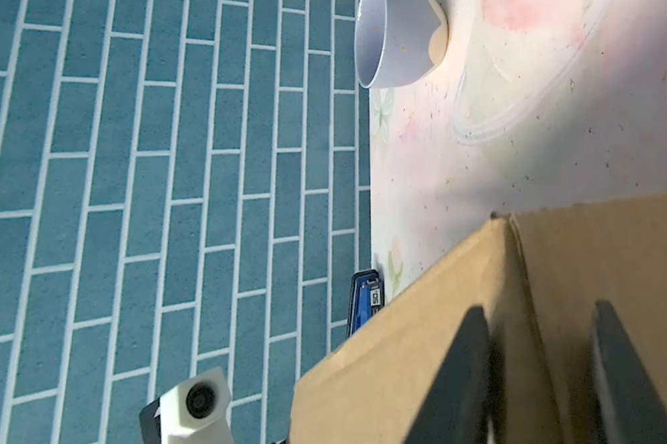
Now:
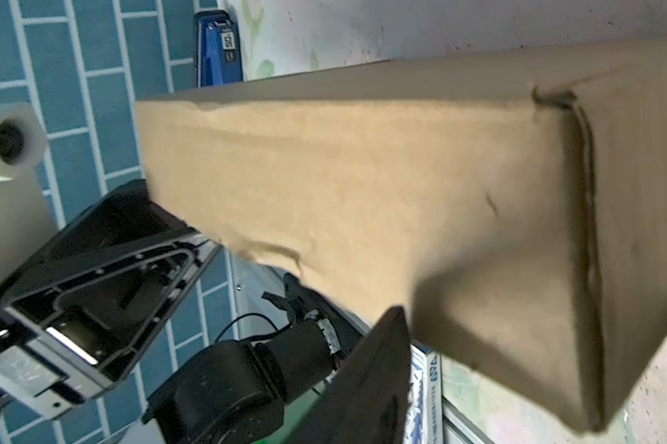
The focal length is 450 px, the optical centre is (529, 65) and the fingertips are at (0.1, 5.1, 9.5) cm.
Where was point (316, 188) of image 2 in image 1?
[389, 377]
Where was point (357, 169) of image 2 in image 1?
[413, 338]
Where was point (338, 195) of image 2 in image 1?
[400, 373]
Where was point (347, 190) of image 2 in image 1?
[405, 363]
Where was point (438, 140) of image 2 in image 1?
[452, 278]
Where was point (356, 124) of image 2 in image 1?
[415, 298]
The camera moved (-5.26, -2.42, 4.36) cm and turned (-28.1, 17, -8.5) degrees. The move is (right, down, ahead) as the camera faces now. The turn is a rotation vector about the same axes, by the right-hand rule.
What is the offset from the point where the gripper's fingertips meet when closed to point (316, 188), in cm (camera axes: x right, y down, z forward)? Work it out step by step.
Same point in image 1: (389, 377)
Lens distortion: small, but non-square pixels can throw off triangulation
Depth ≈ 11.6 cm
Right of the camera ≈ -5.5 cm
Down from the camera ≈ 3.0 cm
Offset = (right, down, depth) - fingertips = (-5.5, 3.0, 11.6) - (0.1, 5.1, 9.5) = (-5.6, -2.1, 2.1) cm
Between the fingers? no
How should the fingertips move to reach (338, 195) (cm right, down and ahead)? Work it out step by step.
Same point in image 1: (400, 373)
Lens distortion: small, but non-square pixels can throw off triangulation
Depth ≈ 11.0 cm
Right of the camera ≈ -4.7 cm
Down from the camera ≈ 3.0 cm
Offset = (right, down, depth) - fingertips = (-4.7, 3.0, 11.0) - (0.1, 5.1, 9.5) = (-4.8, -2.1, 1.5) cm
Between the fingers? no
